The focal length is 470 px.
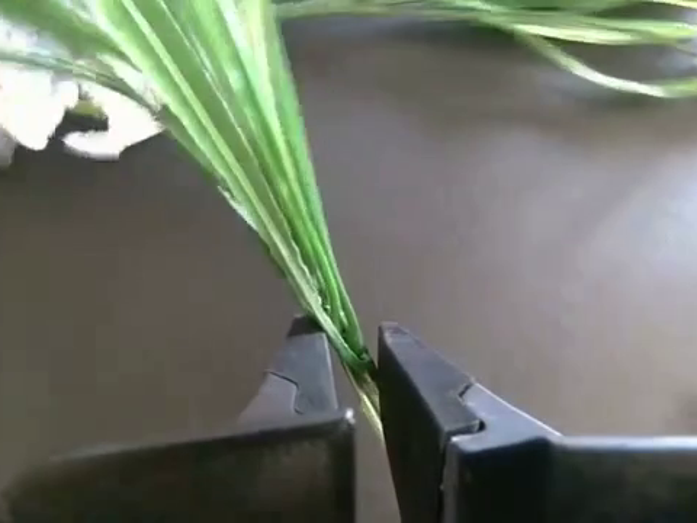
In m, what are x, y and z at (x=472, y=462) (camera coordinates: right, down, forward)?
(0.013, 0.021, 0.050)

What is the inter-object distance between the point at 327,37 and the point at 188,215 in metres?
0.09

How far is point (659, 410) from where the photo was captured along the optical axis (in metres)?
0.18

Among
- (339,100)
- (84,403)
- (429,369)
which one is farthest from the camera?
(339,100)

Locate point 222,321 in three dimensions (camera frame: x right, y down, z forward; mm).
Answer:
(-42, 20, 155)

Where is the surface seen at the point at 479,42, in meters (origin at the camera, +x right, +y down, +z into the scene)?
(0.055, -0.091, 0.197)

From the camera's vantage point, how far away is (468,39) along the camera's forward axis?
7.75 inches

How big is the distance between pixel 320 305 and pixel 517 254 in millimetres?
106

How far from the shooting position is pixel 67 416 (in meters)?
0.14

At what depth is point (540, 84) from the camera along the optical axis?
0.20m

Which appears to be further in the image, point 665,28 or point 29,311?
point 665,28

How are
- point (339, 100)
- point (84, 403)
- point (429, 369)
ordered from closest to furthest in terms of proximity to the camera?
point (429, 369)
point (84, 403)
point (339, 100)

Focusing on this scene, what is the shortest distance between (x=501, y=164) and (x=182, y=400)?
0.476 feet

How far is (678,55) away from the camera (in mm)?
218

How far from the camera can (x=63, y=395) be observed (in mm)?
141

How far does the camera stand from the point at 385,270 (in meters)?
0.17

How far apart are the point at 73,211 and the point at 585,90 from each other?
0.21 metres

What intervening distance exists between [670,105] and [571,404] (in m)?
0.14

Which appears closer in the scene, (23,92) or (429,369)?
(429,369)

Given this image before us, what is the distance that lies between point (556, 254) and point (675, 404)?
7.2 centimetres

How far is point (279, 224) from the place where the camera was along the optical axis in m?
0.10

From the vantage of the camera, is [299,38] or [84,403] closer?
[84,403]

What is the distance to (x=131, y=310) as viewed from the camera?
0.492ft
